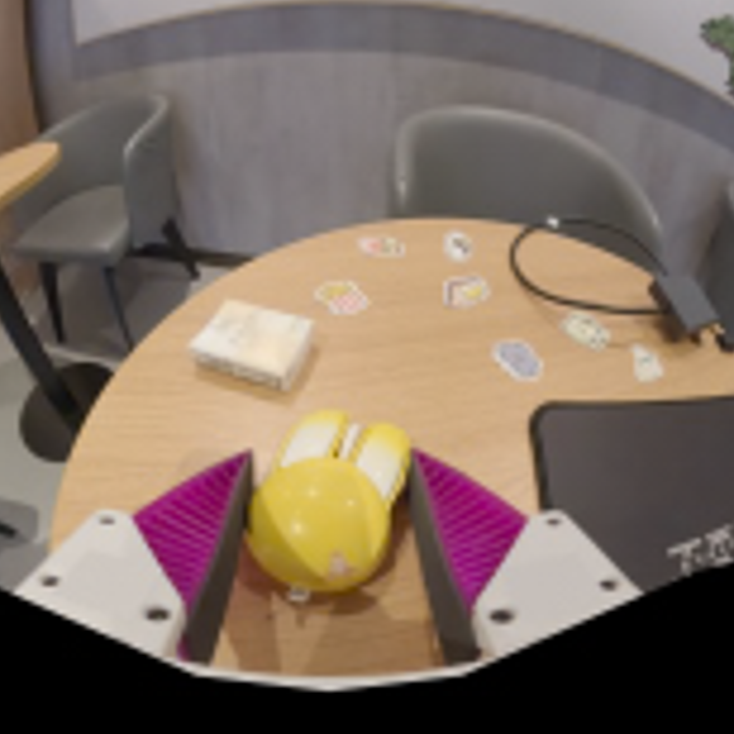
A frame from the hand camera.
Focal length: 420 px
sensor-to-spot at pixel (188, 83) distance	107.9 cm
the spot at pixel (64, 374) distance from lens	118.2 cm
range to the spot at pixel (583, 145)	82.6 cm
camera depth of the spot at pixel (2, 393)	114.0 cm
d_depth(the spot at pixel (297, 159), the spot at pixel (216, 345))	101.7 cm
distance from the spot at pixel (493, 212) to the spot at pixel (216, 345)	92.1 cm
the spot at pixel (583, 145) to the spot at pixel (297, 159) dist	90.8 cm
